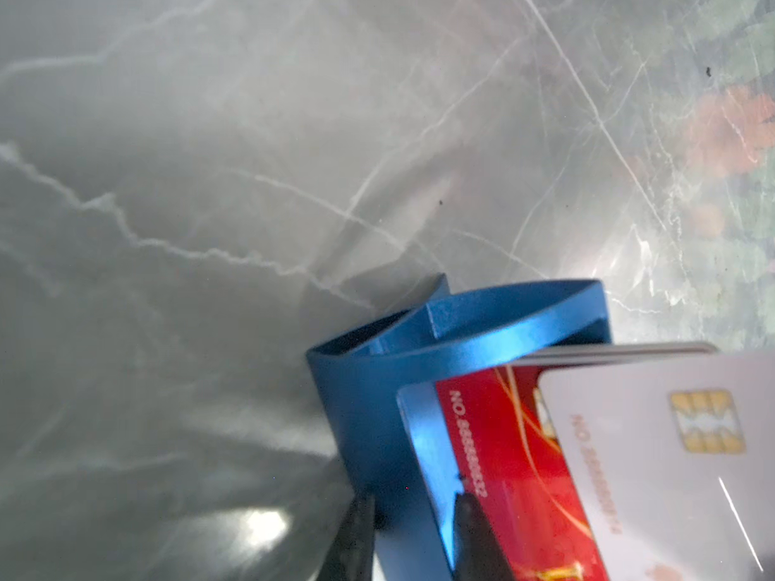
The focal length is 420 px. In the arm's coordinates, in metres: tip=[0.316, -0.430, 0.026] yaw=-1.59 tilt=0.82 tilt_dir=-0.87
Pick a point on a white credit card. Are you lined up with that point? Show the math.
White credit card: pixel (763, 468)
Going straight down, the gripper lands at: (415, 520)
Offset right in the image ~ 0.023 m
Offset up in the image ~ 0.021 m
Image right, in the arm's axes = (cos(yaw), sin(yaw)) = (cos(-1.59), sin(-1.59)) = (-0.019, -1.000)
Image up, in the arm's axes = (-sin(yaw), cos(yaw)) = (1.000, -0.019)
Move = offset right * image right + offset up * image up = 0.023 * (-0.019, -1.000) + 0.021 * (1.000, -0.019) = (0.021, -0.023) m
New position = tip + move = (0.316, -0.430) + (0.021, -0.023) = (0.337, -0.453) m
Distance to move = sqrt(0.021**2 + (-0.023)**2) = 0.031 m
Lined up (within 0.02 m)? 0.031 >= 0.02, so no
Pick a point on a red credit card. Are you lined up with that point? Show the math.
Red credit card: pixel (506, 448)
Going straight down, the gripper lands at: (415, 520)
Offset right in the image ~ 0.011 m
Offset up in the image ~ 0.016 m
Image right, in the arm's axes = (cos(yaw), sin(yaw)) = (cos(-1.59), sin(-1.59)) = (-0.019, -1.000)
Image up, in the arm's axes = (-sin(yaw), cos(yaw)) = (1.000, -0.019)
Move = offset right * image right + offset up * image up = 0.011 * (-0.019, -1.000) + 0.016 * (1.000, -0.019) = (0.016, -0.011) m
New position = tip + move = (0.316, -0.430) + (0.016, -0.011) = (0.332, -0.441) m
Distance to move = sqrt(0.016**2 + (-0.011)**2) = 0.019 m
Lined up (within 0.02 m)? 0.019 < 0.02, so yes
